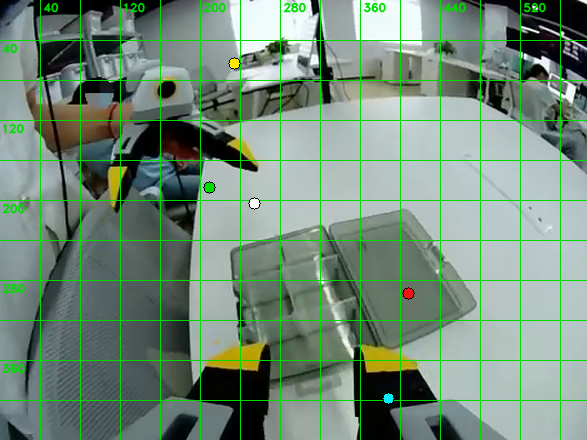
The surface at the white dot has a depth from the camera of 0.42 m.
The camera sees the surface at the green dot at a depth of 0.49 m.
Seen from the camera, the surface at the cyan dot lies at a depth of 0.06 m.
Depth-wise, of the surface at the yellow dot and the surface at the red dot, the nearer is the surface at the red dot.
